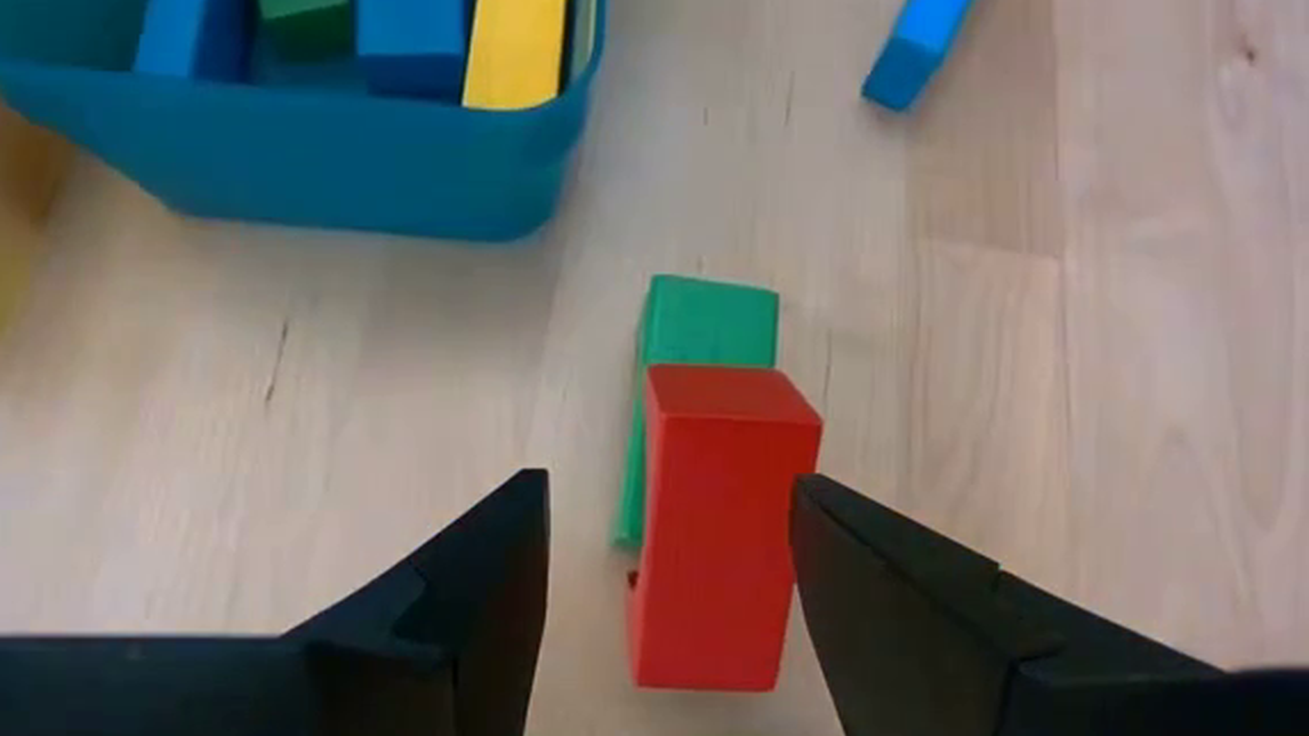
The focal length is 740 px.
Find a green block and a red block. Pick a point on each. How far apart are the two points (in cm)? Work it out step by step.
Green block: at (307, 5), depth ≈ 19.8 cm
Red block: at (732, 419), depth ≈ 13.0 cm
Gap in the image plane ≈ 14.7 cm
Depth gap = 19.8 - 13.0 = 6.8 cm
Straight-line distance = √(gap in the image plane² + depth gap²) = √(14.7² + 6.8²) = 16.2 cm
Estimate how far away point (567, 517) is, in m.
0.18
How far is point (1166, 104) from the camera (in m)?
0.23
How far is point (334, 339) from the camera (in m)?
0.19
